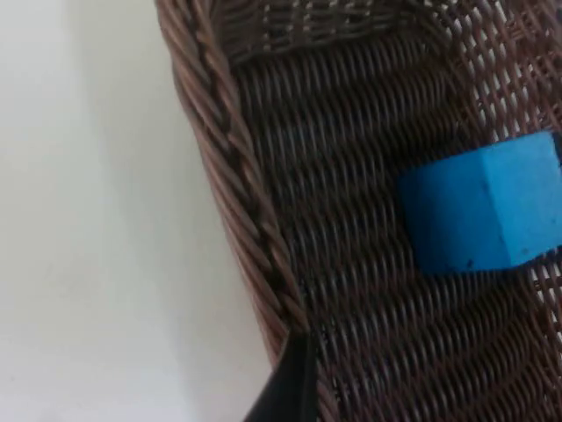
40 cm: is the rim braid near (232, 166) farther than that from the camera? No.
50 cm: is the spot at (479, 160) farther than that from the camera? No.
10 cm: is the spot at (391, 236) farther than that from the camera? Yes.
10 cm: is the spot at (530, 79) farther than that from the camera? Yes.
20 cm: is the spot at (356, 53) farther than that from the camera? Yes.
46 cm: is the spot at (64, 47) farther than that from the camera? No.
